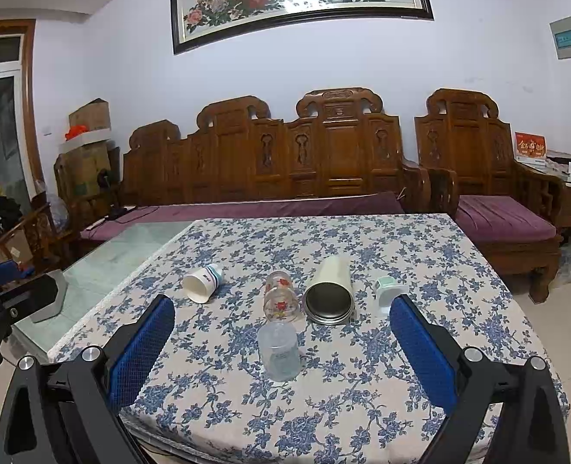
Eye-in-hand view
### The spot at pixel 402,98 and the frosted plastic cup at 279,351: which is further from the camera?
The spot at pixel 402,98

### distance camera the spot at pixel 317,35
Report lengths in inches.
52.2 in

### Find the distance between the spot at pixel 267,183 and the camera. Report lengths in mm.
1649 mm

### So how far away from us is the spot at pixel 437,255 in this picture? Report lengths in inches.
24.4 in

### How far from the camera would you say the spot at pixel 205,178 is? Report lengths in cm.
175.6 cm

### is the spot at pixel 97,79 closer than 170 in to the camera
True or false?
True

